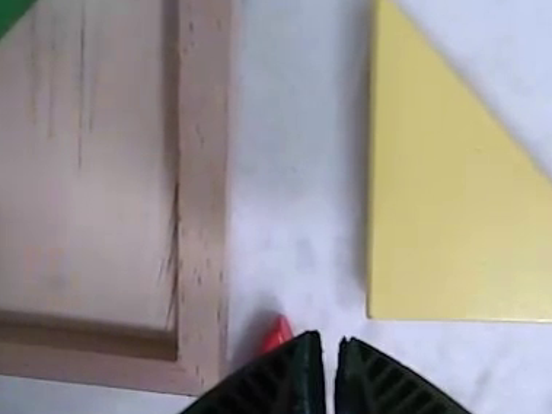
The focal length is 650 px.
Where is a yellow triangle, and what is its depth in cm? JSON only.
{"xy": [476, 238], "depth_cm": 14.1}
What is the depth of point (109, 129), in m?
0.14
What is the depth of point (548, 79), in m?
0.14
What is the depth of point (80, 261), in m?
0.15
